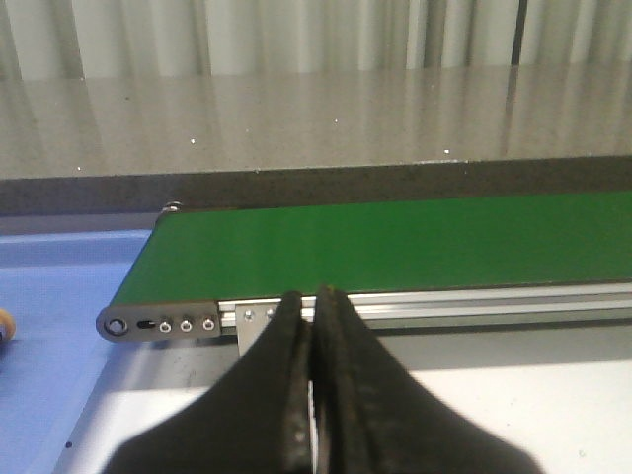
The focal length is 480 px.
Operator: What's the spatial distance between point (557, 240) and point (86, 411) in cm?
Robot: 36.6 cm
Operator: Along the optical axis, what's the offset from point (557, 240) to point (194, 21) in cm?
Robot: 68.1 cm
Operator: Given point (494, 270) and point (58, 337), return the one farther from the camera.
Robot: point (58, 337)
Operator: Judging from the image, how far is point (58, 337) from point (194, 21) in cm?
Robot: 84.9 cm
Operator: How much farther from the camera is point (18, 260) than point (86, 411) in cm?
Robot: 20.1 cm
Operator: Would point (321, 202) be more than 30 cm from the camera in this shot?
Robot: yes
